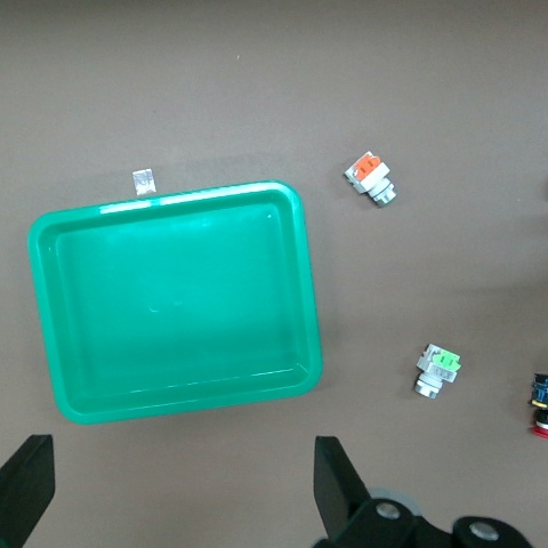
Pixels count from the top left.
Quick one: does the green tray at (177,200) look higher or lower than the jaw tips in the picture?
Higher.

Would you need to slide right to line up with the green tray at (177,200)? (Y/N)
N.

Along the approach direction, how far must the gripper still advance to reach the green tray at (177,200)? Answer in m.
0.373

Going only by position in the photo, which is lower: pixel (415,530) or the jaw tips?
Pixel (415,530).

